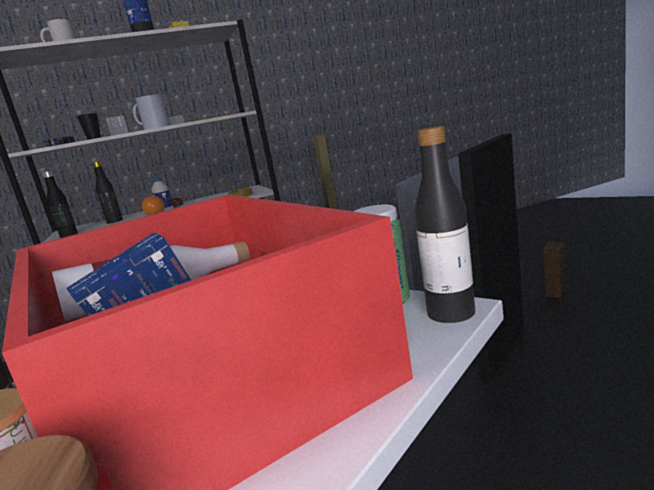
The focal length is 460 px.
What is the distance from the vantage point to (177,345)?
1.057ft

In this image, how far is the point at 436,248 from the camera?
53.0 cm

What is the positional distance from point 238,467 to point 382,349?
6.32 inches

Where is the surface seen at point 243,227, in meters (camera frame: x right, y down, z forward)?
(-0.128, -0.027, 0.697)

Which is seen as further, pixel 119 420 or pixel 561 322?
pixel 561 322

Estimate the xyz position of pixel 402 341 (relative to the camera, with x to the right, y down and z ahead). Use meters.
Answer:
(0.074, 0.094, 0.443)

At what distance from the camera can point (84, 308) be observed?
410 mm

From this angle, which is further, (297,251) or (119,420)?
(297,251)

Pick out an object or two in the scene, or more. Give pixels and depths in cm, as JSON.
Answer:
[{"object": "bottle", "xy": [442, 234], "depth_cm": 52.2}]

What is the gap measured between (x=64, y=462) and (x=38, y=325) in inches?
7.29

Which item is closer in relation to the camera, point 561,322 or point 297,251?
point 297,251

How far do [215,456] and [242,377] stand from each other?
0.064 m

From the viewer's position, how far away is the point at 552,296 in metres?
2.524

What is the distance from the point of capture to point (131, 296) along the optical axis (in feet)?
1.423

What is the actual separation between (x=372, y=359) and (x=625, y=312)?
2328mm

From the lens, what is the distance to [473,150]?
5.508 ft

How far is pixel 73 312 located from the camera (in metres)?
0.509

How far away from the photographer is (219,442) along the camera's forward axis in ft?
1.151
